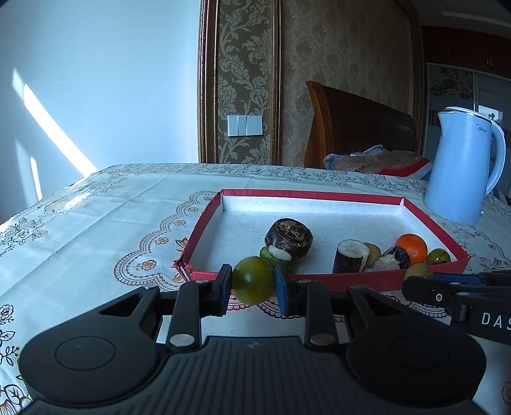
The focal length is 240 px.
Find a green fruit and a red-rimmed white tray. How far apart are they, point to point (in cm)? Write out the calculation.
Green fruit: at (252, 274), depth: about 14.6 cm
Red-rimmed white tray: at (231, 228), depth: about 32.4 cm
Gap in the image plane: about 3.3 cm
Depth gap = 32.4 - 14.6 = 17.8 cm
Distance = sqrt(gap in the image plane^2 + depth gap^2) = sqrt(3.3^2 + 17.8^2) = 18.1 cm
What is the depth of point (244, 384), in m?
0.04
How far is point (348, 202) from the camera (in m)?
0.36
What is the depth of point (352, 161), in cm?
112.5
